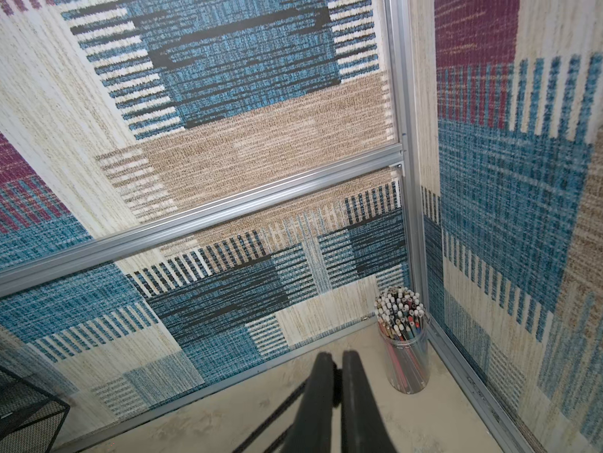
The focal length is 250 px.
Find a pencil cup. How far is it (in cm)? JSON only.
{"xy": [405, 356], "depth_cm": 44.0}
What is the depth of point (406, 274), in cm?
65.1
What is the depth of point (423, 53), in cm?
37.4
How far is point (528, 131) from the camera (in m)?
0.254
